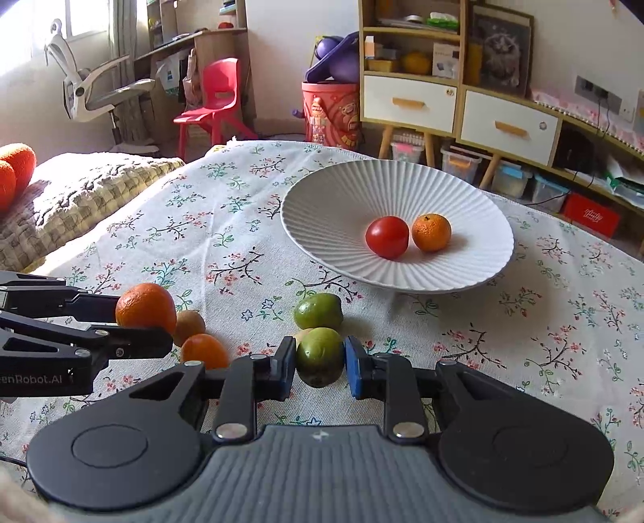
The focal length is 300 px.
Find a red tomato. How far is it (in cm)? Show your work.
Location: (387, 235)
Edges: (369, 226), (407, 246)
Size in pixels = sqrt((407 - 369)^2 + (246 - 226)^2) = 43 px
Real size: about 3.5 cm
Depth = focal length * real size / size in pixels = 300 * 3.5 / 43 = 24.4 cm
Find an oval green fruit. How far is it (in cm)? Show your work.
Location: (320, 309)
Edges: (294, 310), (342, 311)
Size in pixels = sqrt((342 - 294)^2 + (311 - 310)^2) = 48 px
Real size: about 3.1 cm
Depth = focal length * real size / size in pixels = 300 * 3.1 / 48 = 19.4 cm
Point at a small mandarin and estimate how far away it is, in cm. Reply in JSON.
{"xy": [430, 229], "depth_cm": 23.6}
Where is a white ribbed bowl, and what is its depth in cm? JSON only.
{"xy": [329, 209], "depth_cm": 27.7}
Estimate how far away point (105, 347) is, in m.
0.110
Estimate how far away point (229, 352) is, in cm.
19.1
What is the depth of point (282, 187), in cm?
36.3
